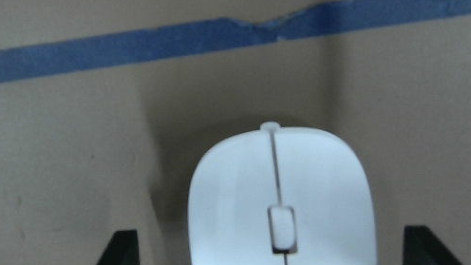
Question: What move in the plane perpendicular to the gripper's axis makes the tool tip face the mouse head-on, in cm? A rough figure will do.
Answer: right 0 cm and up 2 cm

